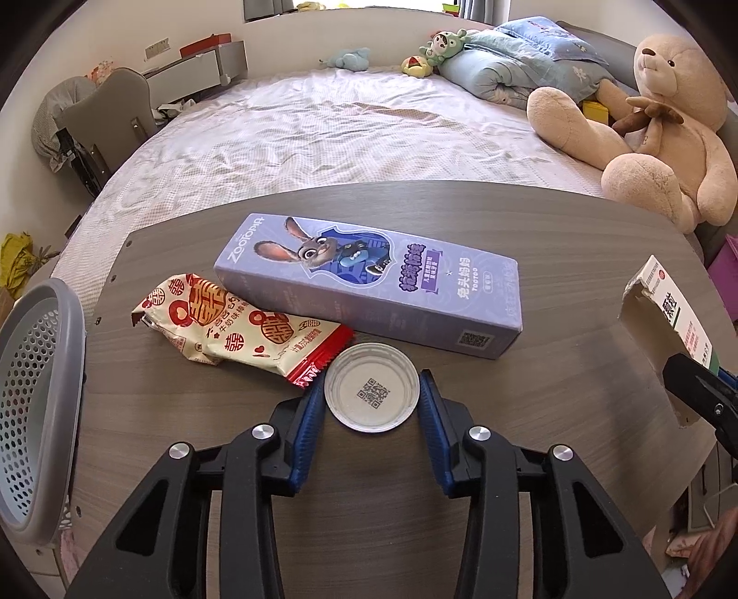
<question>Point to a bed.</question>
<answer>(323, 134)</answer>
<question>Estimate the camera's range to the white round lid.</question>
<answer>11.7 cm</answer>
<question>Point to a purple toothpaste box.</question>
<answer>(369, 281)</answer>
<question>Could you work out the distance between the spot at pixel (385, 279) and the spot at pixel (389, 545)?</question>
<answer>11.6 cm</answer>
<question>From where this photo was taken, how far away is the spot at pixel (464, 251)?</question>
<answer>13.1 cm</answer>
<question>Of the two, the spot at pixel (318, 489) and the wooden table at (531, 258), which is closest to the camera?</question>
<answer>The spot at pixel (318, 489)</answer>
